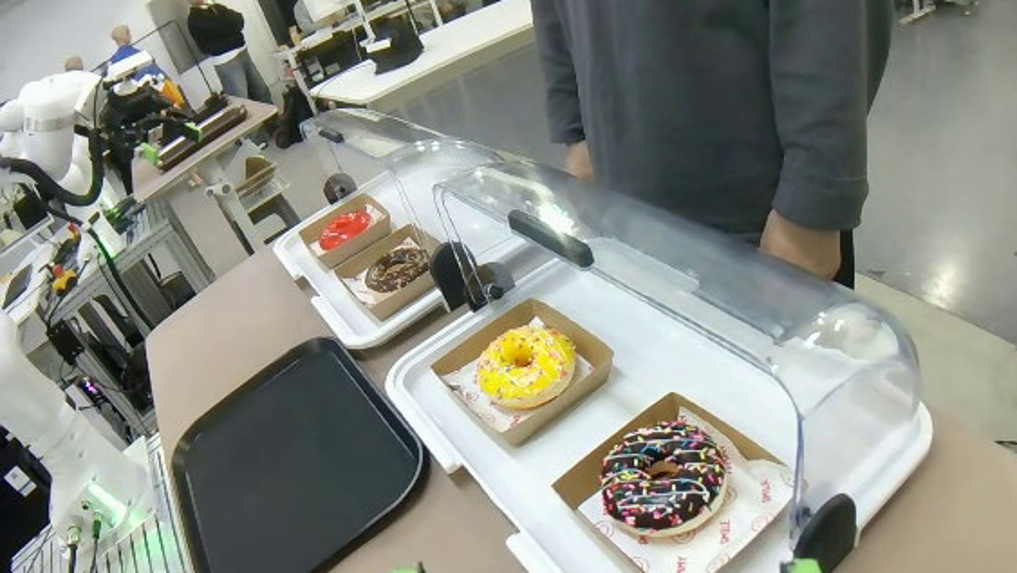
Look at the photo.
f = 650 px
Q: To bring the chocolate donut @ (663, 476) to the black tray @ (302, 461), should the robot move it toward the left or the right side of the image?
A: Left
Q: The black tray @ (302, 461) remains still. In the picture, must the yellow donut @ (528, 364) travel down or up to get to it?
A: Down
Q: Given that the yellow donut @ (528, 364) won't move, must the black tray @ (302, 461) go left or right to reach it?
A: Right
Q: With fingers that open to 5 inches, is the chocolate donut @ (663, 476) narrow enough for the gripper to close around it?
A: Yes
